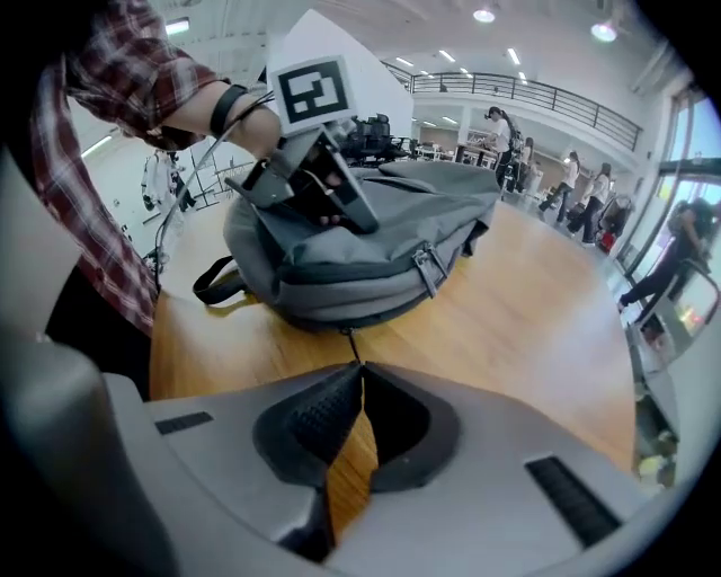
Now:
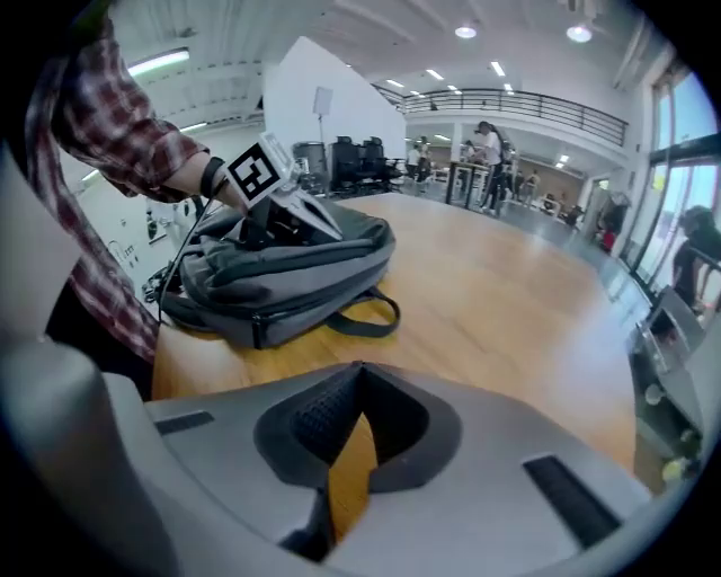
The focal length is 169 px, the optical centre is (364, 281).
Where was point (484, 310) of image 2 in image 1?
[510, 282]
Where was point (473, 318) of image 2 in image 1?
[502, 288]
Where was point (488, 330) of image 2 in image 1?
[516, 301]
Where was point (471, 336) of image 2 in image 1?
[503, 304]
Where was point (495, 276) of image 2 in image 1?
[514, 254]
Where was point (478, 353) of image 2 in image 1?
[511, 320]
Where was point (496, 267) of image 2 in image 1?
[514, 246]
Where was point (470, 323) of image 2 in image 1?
[500, 293]
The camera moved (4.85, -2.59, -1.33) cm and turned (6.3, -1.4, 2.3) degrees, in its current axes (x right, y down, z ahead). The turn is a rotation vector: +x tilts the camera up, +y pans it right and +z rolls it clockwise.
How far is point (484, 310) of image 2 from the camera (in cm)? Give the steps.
Match in image 1: (510, 282)
Lens distortion: too large to triangulate
Depth by eye ≈ 21.2 cm
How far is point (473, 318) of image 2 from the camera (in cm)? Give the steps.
Match in image 1: (502, 288)
Lens distortion: too large to triangulate
Depth by eye ≈ 20.3 cm
